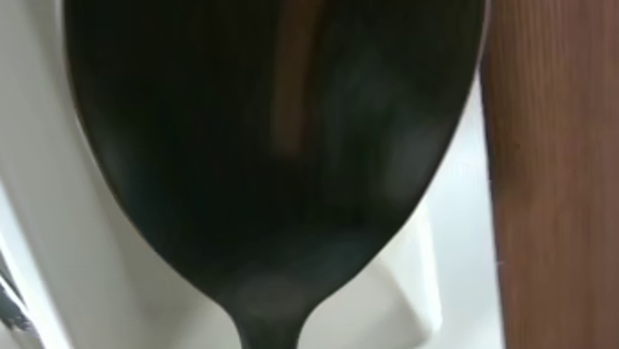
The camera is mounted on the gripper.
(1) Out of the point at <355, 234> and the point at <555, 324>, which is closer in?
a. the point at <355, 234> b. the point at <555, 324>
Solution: a. the point at <355, 234>
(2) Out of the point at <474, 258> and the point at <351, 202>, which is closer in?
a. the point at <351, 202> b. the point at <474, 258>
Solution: a. the point at <351, 202>
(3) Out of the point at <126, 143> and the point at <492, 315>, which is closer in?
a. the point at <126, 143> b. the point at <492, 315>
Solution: a. the point at <126, 143>
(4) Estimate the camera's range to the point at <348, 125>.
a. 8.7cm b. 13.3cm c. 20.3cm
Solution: a. 8.7cm
